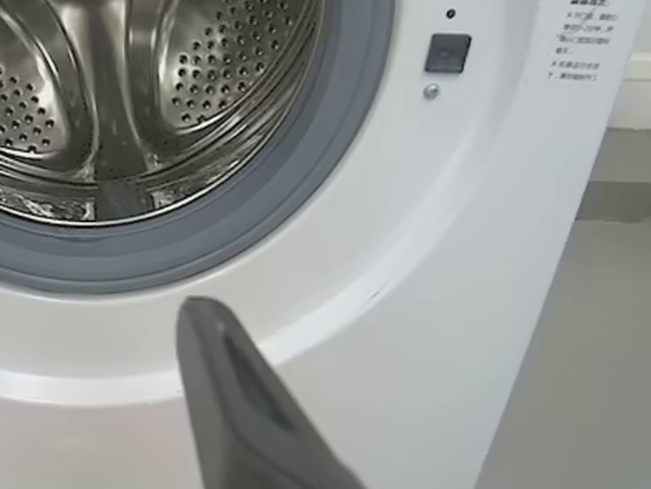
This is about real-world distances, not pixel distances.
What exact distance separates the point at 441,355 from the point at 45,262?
254 millimetres

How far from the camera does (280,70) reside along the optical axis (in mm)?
472

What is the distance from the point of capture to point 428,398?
0.580 m

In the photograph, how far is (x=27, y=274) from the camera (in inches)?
19.06

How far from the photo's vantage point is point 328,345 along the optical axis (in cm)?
53.9

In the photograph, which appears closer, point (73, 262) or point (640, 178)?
point (73, 262)

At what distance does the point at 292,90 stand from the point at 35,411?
0.869ft

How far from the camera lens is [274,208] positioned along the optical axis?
50.0 centimetres

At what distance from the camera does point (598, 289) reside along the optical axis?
1.275 meters

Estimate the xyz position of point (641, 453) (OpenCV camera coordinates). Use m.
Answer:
(0.299, 0.206, 0.957)

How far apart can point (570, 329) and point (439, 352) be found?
63.7 cm

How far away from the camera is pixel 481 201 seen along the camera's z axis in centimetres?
51.2

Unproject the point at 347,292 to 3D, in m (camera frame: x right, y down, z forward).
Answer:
(0.012, 0.031, 0.538)

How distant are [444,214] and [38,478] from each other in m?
0.318

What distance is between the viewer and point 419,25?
0.469 meters

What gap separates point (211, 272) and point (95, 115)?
12.4 centimetres

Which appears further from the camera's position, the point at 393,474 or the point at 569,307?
the point at 569,307

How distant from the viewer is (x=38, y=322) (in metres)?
0.504

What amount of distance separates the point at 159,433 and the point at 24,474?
101 mm

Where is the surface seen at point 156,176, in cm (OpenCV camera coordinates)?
(-10.0, -4.0, 49.7)

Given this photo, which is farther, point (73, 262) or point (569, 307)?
point (569, 307)
